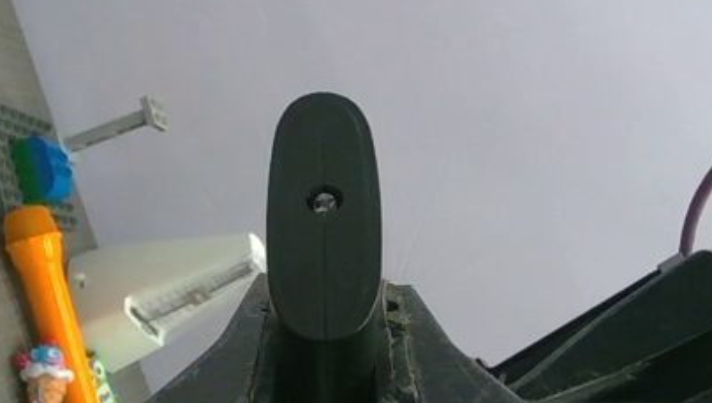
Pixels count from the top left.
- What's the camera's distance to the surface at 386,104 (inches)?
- 35.1 inches.
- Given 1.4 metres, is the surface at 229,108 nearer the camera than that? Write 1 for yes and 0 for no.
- 1
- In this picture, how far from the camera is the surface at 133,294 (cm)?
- 75.2 centimetres.
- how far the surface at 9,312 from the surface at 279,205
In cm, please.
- 65.0 centimetres.
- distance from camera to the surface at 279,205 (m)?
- 0.098 metres.
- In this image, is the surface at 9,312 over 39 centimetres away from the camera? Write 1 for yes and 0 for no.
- 1
